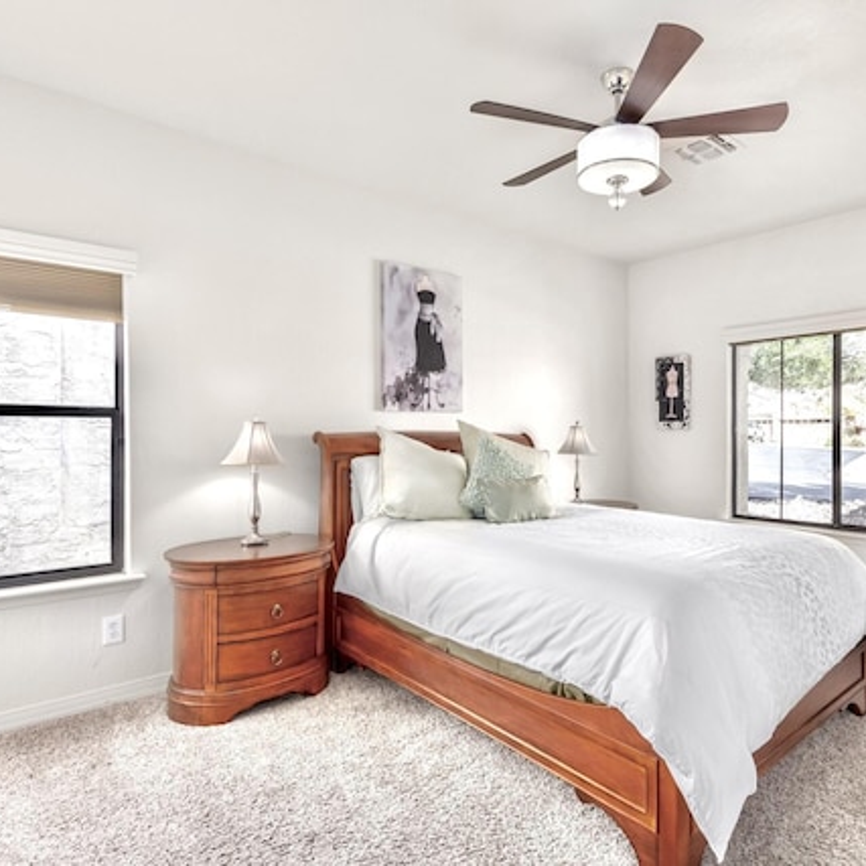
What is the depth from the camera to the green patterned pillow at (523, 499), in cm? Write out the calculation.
Edge pixels: (483, 506), (552, 495)
True span parallel to the image plane ≈ 34.4 cm
Span in the image = √((552 - 483)² + (506 - 495)²) = 70 px
Focal length ≈ 610 px
Distance = focal length × true span / span in the image = 610 × 34.4 / 70 = 299.8 cm
